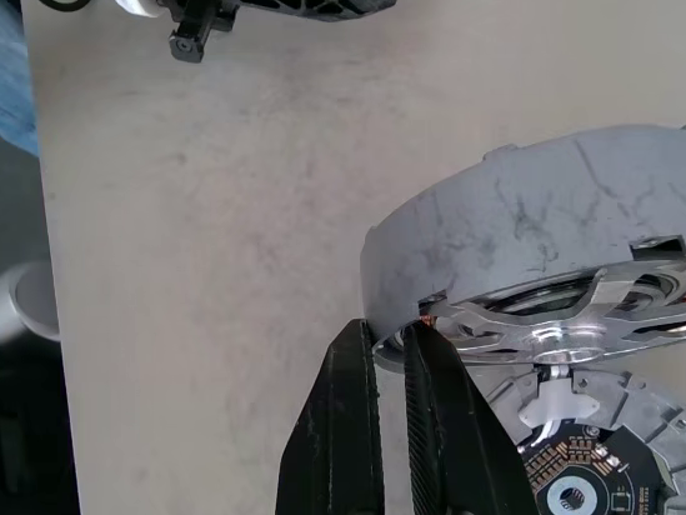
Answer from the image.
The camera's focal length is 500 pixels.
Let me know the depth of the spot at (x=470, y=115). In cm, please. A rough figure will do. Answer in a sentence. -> Relative to the camera, the spot at (x=470, y=115) sits at a depth of 25 centimeters.
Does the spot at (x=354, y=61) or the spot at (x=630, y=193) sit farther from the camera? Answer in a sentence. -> In this photo, of the spot at (x=354, y=61) and the spot at (x=630, y=193), the more distant one is the spot at (x=354, y=61).
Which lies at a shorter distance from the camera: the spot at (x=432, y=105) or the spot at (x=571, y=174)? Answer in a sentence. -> The spot at (x=432, y=105) and the spot at (x=571, y=174) differ in depth, and the closer of them is the spot at (x=571, y=174).
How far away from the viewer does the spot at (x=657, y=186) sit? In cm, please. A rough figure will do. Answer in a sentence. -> The depth of the spot at (x=657, y=186) is 7 centimeters.
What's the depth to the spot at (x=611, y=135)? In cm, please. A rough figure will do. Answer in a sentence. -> In camera coordinates, the spot at (x=611, y=135) has a depth of 8 centimeters.
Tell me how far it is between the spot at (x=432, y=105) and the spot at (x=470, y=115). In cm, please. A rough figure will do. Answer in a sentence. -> The actual distance between the spot at (x=432, y=105) and the spot at (x=470, y=115) is close to 2 centimeters.
